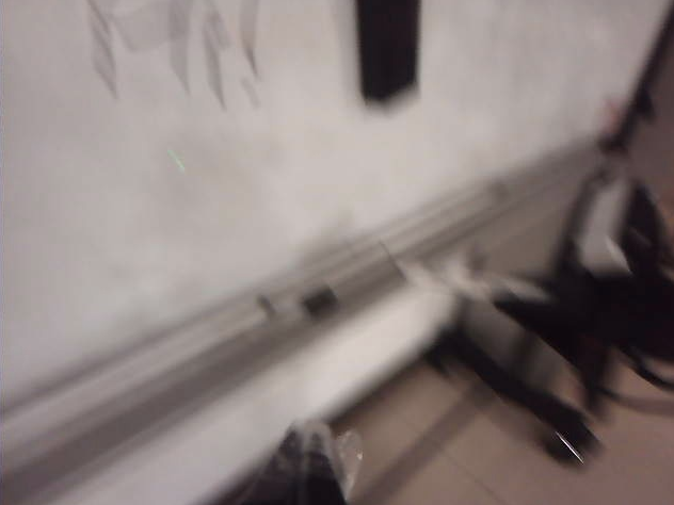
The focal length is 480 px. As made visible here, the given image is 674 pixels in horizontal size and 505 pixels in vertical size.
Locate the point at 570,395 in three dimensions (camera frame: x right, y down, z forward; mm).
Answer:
(685, 422, 1414)

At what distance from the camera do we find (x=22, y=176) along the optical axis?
280mm

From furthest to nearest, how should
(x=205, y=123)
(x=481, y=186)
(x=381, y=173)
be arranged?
(x=481, y=186) → (x=381, y=173) → (x=205, y=123)

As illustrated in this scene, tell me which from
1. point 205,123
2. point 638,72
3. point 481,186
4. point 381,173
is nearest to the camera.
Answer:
point 205,123

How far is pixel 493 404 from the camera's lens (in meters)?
1.610

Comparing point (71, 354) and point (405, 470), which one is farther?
point (405, 470)

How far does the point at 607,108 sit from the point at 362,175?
718 mm

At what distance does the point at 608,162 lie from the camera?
91.6cm

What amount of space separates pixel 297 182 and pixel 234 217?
69 millimetres

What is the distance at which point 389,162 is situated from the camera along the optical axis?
21.13 inches

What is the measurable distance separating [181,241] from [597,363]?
0.313m

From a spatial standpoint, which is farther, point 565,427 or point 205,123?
point 565,427

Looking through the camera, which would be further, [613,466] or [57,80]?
[613,466]

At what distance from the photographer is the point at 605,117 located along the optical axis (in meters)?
0.983

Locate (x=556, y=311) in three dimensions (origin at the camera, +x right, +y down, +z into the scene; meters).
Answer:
(0.159, 0.043, 0.350)

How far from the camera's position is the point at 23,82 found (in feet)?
0.842

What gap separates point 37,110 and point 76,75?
2.8 cm

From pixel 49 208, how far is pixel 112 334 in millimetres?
128

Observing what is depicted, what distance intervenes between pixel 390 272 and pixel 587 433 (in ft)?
3.954

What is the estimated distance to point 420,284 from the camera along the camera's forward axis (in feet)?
1.430

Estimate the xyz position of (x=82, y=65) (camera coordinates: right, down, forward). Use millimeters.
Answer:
(-141, -104, 273)

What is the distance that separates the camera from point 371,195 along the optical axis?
1.788 feet

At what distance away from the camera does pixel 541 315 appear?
355mm
